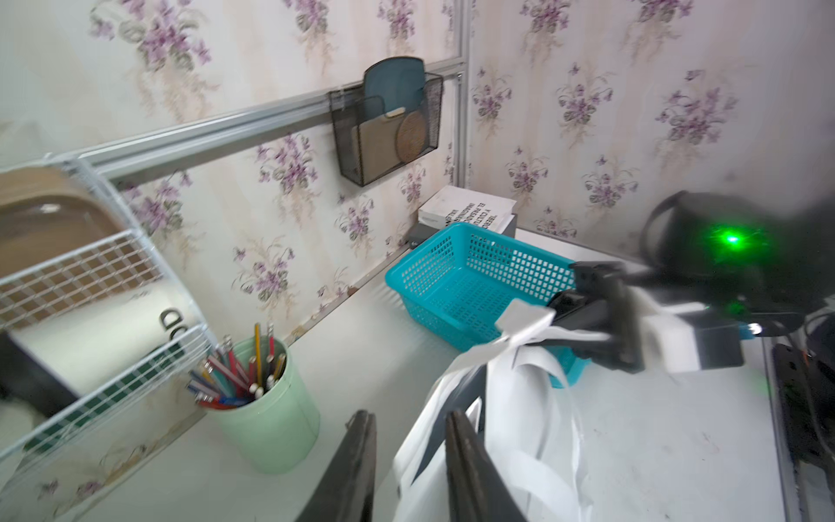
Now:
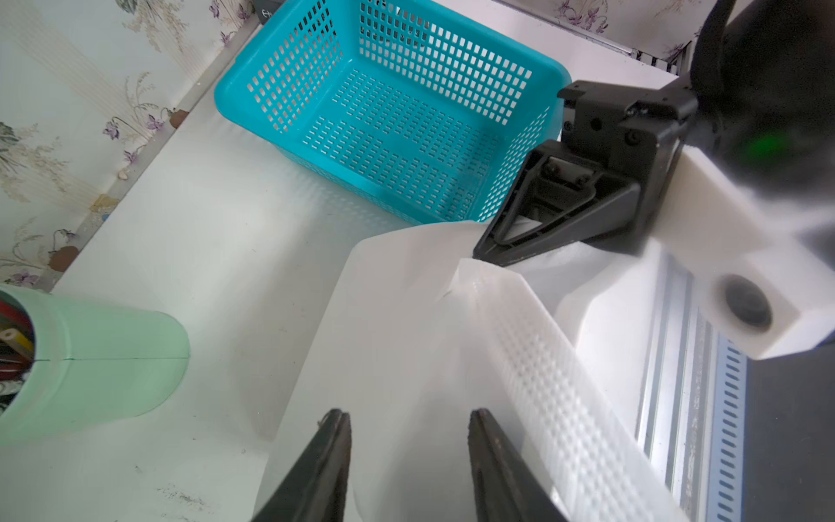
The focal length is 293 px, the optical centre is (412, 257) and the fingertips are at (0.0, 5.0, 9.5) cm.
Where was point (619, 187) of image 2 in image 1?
[595, 300]
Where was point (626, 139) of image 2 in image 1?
[593, 279]
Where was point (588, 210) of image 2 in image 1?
[582, 312]
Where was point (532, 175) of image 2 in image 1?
[554, 304]
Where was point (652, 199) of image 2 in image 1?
[617, 312]
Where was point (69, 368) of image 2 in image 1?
[287, 390]
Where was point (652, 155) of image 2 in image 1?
[606, 284]
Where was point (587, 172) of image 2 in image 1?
[581, 297]
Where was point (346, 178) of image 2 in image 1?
[447, 320]
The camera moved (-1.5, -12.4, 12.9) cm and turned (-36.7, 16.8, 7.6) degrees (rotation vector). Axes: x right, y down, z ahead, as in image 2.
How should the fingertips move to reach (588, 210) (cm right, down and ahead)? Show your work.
Match in image 1: (582, 312)
Lens distortion: small, but non-square pixels can throw off triangulation
Depth by eye: about 14.6 cm
Right of the camera = (x - centre x) * depth / focal length = (588 - 412) * 14.6 / 293 = 8.8 cm
Down from the camera = (y - centre y) * depth / focal length = (210 - 257) * 14.6 / 293 = -2.3 cm
Offset = (right, down, depth) - fingertips = (8.8, -2.3, 14.6) - (0.0, 5.0, 9.5) = (8.8, -7.3, 5.1) cm
Would closing now pinch that exact spot? no
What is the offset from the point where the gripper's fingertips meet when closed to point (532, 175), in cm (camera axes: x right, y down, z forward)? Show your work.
Match in image 1: (554, 304)
Lens distortion: small, but non-square pixels can throw off triangulation
Depth by eye: about 17.7 cm
Right of the camera: about 7.2 cm
Down from the camera: about -4.6 cm
Offset = (right, down, depth) - fingertips = (7.2, -4.6, 17.7) - (0.0, 5.0, 9.5) = (7.2, -9.6, 8.2) cm
Would closing now pinch that exact spot? no
